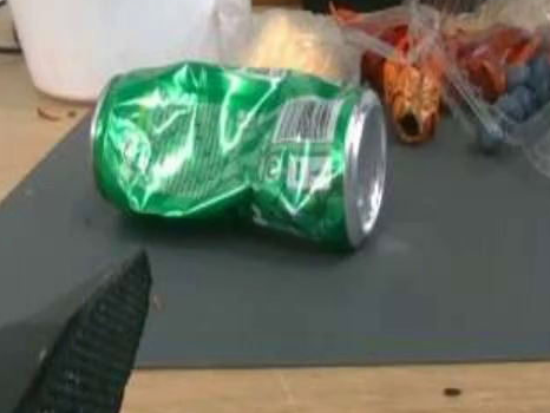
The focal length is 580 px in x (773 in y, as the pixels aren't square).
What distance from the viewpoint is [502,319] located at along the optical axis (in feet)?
0.725

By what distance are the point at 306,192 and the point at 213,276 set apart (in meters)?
0.051

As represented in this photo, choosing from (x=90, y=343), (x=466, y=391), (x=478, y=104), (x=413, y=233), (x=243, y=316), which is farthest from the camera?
(x=478, y=104)

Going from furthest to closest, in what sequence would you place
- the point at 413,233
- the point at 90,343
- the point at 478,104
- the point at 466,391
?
the point at 478,104 > the point at 413,233 > the point at 466,391 > the point at 90,343

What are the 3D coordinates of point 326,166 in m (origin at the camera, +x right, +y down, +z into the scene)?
(0.022, -0.013, 0.247)

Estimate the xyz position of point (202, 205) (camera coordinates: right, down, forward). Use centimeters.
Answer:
(-3.3, 0.0, 27.5)

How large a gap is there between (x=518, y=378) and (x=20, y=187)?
291mm

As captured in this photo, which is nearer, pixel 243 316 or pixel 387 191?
pixel 243 316

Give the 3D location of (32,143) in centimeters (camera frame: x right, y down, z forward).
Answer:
(-16.6, -3.3, 41.5)

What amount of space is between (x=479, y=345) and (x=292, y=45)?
0.209 metres

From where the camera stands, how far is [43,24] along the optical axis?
44.3cm

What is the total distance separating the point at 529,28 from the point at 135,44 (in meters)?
0.309

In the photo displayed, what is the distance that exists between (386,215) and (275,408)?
0.121 m

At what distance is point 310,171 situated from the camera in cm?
25.0

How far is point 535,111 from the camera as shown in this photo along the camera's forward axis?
1.175 ft

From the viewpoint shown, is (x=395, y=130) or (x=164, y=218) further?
(x=395, y=130)

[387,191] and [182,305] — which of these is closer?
[182,305]

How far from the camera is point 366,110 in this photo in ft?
0.857

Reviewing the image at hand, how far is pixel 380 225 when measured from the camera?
0.285 meters

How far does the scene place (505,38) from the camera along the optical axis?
1.413 feet

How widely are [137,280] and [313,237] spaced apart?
0.153 metres

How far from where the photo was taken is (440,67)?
33.6cm

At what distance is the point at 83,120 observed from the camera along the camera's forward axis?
1.443 feet
